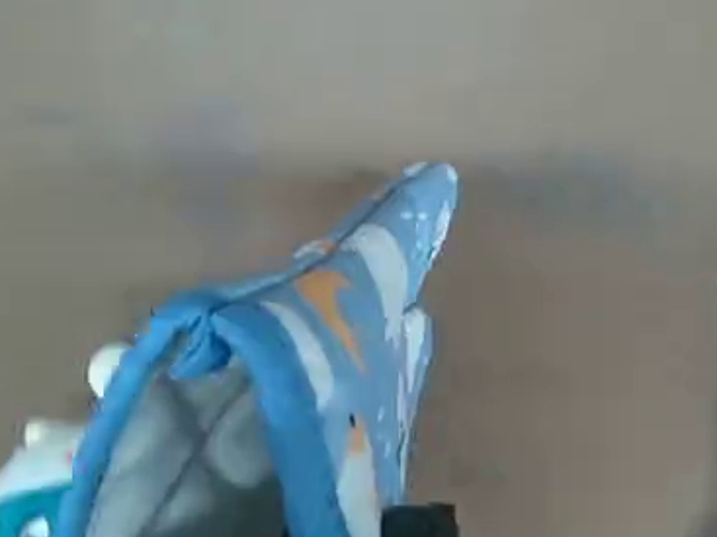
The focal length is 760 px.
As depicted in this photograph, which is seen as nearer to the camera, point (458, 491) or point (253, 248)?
point (253, 248)

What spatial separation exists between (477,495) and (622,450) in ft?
0.324

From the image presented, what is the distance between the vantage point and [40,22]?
41.3 cm

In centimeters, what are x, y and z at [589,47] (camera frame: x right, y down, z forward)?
(12.9, -12.3, 41.8)

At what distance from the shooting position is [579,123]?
0.427m

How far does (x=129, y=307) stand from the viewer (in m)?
0.448

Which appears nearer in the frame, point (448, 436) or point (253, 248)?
point (253, 248)

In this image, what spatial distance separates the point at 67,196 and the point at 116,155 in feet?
0.119

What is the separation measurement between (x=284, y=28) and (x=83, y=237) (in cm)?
16.1

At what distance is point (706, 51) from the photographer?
41.9cm

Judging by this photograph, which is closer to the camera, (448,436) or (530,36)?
(530,36)

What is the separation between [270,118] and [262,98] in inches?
0.43

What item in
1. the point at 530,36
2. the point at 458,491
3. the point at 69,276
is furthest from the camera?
the point at 458,491

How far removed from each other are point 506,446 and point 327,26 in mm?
273

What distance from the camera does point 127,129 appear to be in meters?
0.426

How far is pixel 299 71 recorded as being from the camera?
0.420 meters

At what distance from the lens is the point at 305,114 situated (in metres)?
0.425

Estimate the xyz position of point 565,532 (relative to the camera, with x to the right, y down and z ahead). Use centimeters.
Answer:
(13.9, 17.7, 48.7)

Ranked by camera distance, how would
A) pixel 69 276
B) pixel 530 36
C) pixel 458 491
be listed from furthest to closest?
1. pixel 458 491
2. pixel 69 276
3. pixel 530 36

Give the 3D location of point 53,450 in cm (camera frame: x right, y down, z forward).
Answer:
(-12.8, 7.7, 32.6)

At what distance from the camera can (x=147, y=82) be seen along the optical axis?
0.421 metres

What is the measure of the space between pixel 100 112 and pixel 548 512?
0.365m

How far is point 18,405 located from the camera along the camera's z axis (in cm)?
46.1
